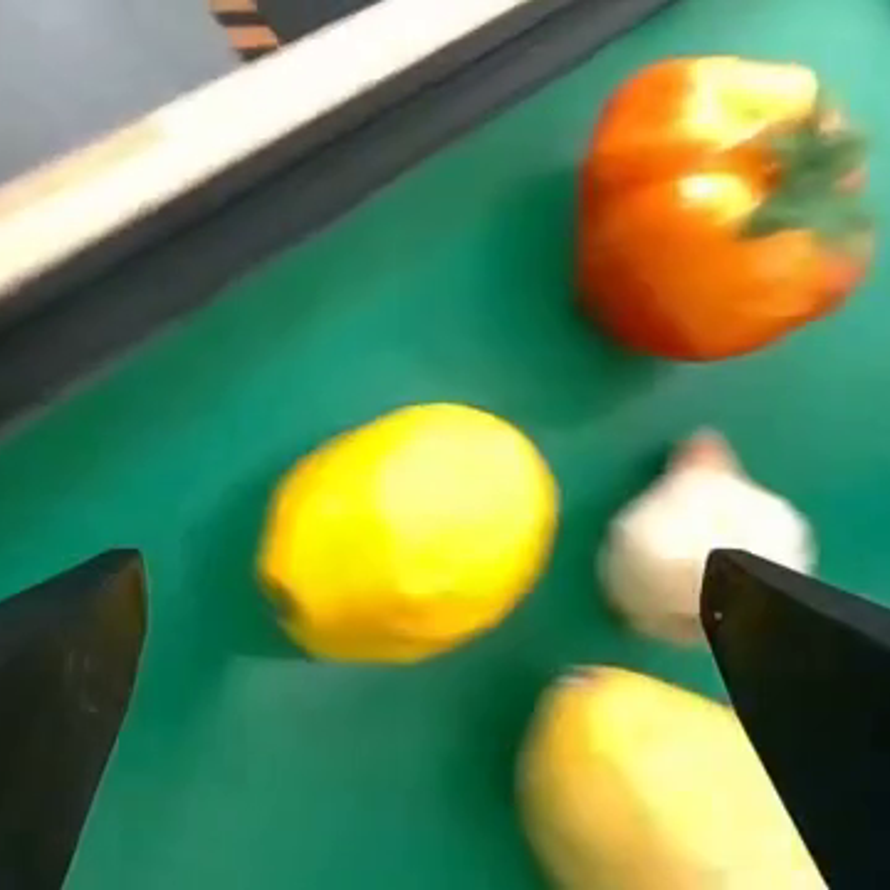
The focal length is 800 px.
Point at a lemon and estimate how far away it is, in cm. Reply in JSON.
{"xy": [406, 532], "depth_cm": 14.4}
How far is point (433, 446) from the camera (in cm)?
15.2
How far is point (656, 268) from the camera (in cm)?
19.5
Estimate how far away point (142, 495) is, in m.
0.17
